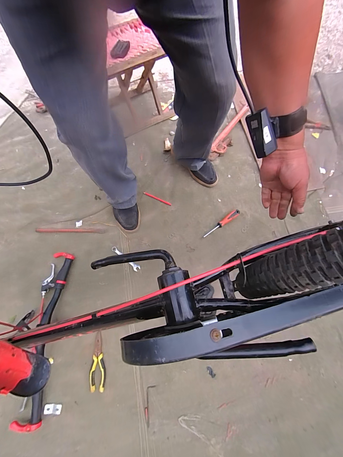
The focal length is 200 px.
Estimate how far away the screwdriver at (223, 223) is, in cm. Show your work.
Edges: (202, 236), (239, 210)
True span across the line of sight ≈ 18.9 cm
Span in the image = √((239 - 202)² + (236 - 210)²) = 45 px
Depth = focal length × true span / span in the image = 200 × 18.9 / 45 = 84.0 cm
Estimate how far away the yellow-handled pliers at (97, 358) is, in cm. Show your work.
Edges: (100, 331), (99, 392)
True span across the line of sight ≈ 21.2 cm
Span in the image = √((100 - 99)² + (392 - 331)²) = 61 px
Depth = focal length × true span / span in the image = 200 × 21.2 / 61 = 69.5 cm
